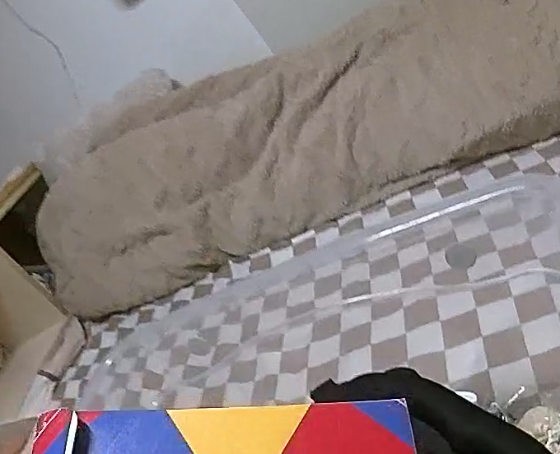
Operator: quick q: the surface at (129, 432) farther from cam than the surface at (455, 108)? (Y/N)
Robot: N.
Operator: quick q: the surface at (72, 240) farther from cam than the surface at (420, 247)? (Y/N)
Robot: Y.
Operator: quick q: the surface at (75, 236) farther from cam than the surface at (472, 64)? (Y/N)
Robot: Y.
